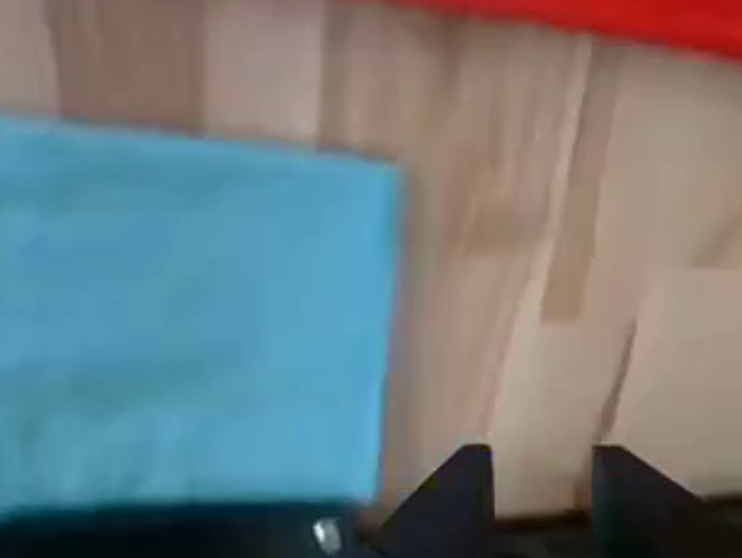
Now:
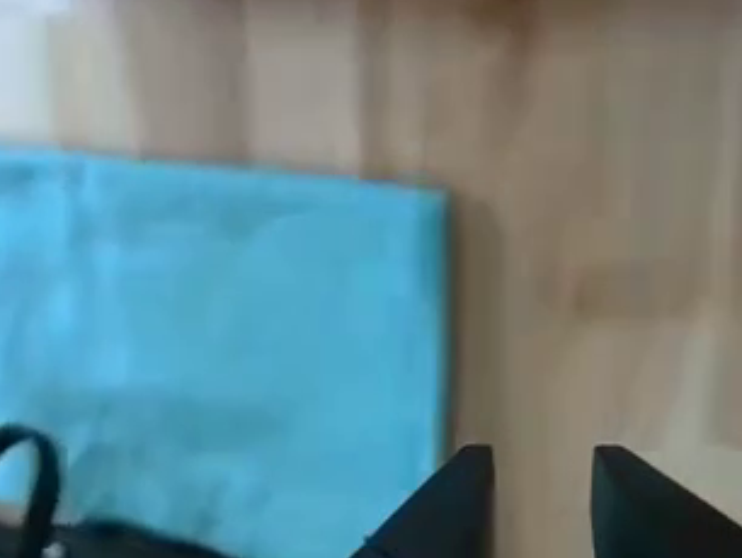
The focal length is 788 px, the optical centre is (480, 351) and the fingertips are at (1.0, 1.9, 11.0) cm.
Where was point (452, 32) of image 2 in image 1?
[403, 43]
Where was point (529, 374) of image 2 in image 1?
[434, 293]
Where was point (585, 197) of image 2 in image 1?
[485, 163]
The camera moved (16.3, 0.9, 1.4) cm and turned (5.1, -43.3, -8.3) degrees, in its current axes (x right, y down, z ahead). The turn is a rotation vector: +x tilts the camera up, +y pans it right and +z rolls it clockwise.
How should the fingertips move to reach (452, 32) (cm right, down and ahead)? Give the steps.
Same point in image 1: (403, 43)
Lens distortion: small
Without the rotation = (403, 43) rotated by (-5.1, 43.3, 8.3) degrees = (1137, 93)
Shift in x = 1137 - 452 = 685 px
Pixels from centre = 1137 - 480 = 657 px
Depth = (focal length · move right - pixels from centre · move ahead) / shift = (788 · 16.3 - 657 · 1.4) / 685 = (12844.4 - 919.8) / 685 = 11924.6 / 685 = 17.4 cm
Right of the camera = (x - centre x) · depth / focal length = (452 - 480) · 17.4 / 788 = -0.6 cm
Down from the camera = (y - centre y) · depth / focal length = (32 - 351) · 17.4 / 788 = -7.0 cm
Offset = (right, down, depth) - fingertips = (-0.6, -7.0, 17.4) - (1.0, 1.9, 11.0) = (-1.6, -8.9, 6.4) cm
Between the fingers? no
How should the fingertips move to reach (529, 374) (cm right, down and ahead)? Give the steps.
Same point in image 1: (434, 293)
Lens distortion: small
Without the rotation = (434, 293) rotated by (-5.1, 43.3, 8.3) degrees = (1144, 407)
Shift in x = 1144 - 529 = 615 px
Pixels from centre = 1144 - 480 = 664 px
Depth = (focal length · move right - pixels from centre · move ahead) / shift = (788 · 16.3 - 664 · 1.4) / 615 = (12844.4 - 929.6) / 615 = 11914.8 / 615 = 19.4 cm
Right of the camera = (x - centre x) · depth / focal length = (529 - 480) · 19.4 / 788 = 1.2 cm
Down from the camera = (y - centre y) · depth / focal length = (374 - 351) · 19.4 / 788 = 0.6 cm
Offset = (right, down, depth) - fingertips = (1.2, 0.6, 19.4) - (1.0, 1.9, 11.0) = (0.2, -1.3, 8.4) cm
Between the fingers? no
